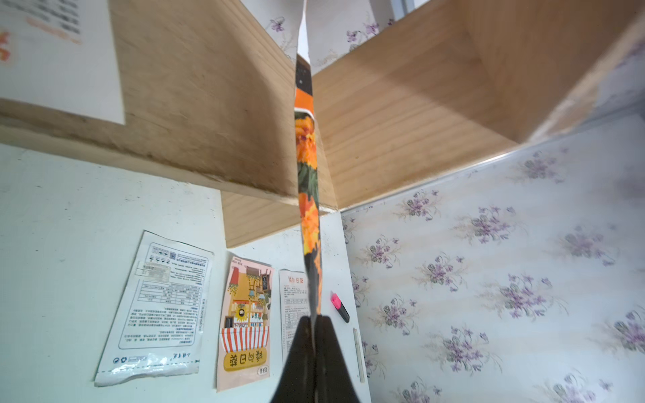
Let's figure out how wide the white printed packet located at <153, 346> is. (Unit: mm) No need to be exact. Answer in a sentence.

Side to side, the width of the white printed packet located at <153, 346> is about 106 millimeters.

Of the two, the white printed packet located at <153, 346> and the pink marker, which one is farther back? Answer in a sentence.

Of the white printed packet located at <153, 346> and the pink marker, the camera is farther from the pink marker.

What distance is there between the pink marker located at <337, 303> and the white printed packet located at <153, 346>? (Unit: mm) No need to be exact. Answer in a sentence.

Measured in 3D, the distance from the pink marker located at <337, 303> to the white printed packet located at <153, 346> is 481 millimeters.

